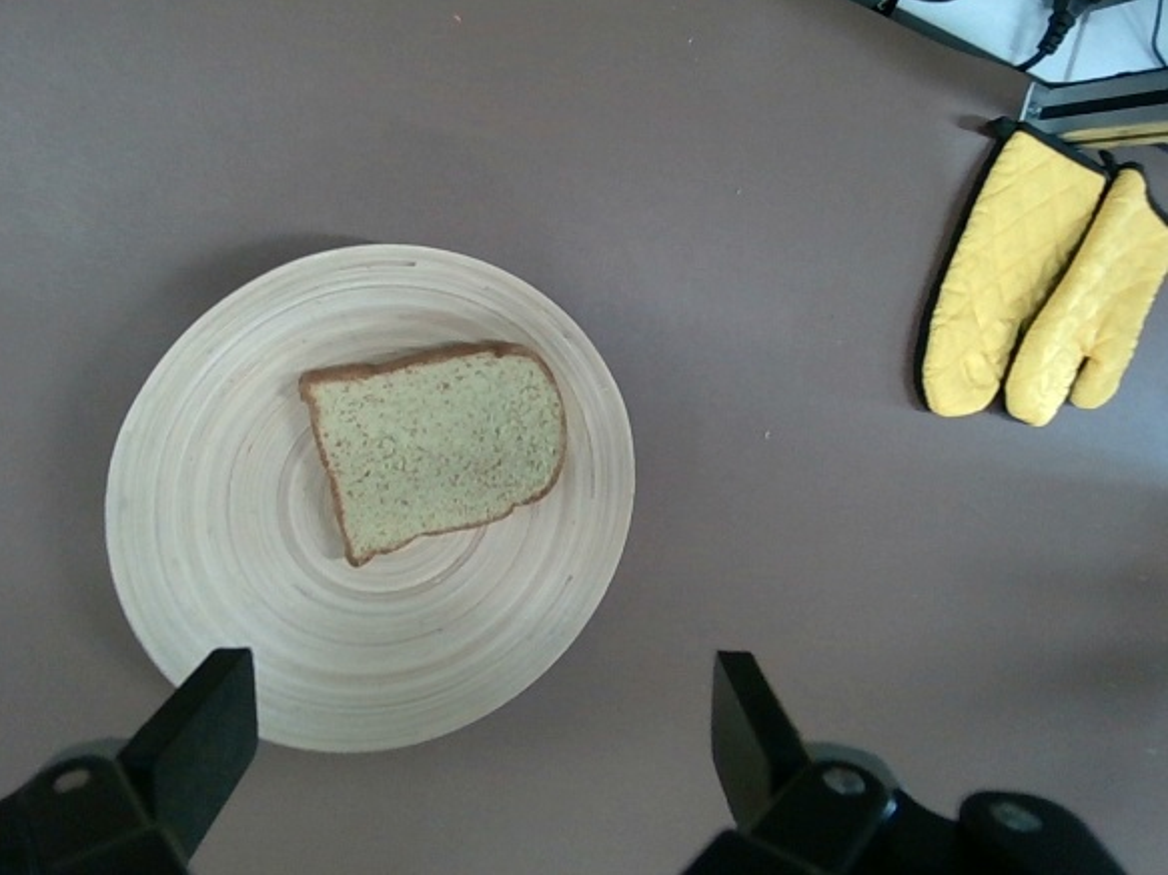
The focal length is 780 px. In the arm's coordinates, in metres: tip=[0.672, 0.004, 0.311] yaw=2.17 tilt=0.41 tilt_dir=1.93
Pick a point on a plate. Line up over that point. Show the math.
Plate: at (387, 653)
Going straight down, the gripper lands at: (312, 433)
Offset right in the image ≈ 0.039 m
Offset up in the image ≈ -0.151 m
Image right, in the arm's axes = (cos(yaw), sin(yaw)) = (cos(2.17), sin(2.17)) = (-0.564, 0.826)
Image up, in the arm's axes = (-sin(yaw), cos(yaw)) = (-0.826, -0.564)
Move = offset right * image right + offset up * image up = 0.039 * (-0.564, 0.826) + (-0.151) * (-0.826, -0.564) = (0.103, 0.117) m
New position = tip + move = (0.672, 0.004) + (0.103, 0.117) = (0.775, 0.121) m
Distance to move = sqrt(0.103^2 + 0.117^2) = 0.156 m
Lined up before the move (within 0.02 m)? 0.156 >= 0.02, so no
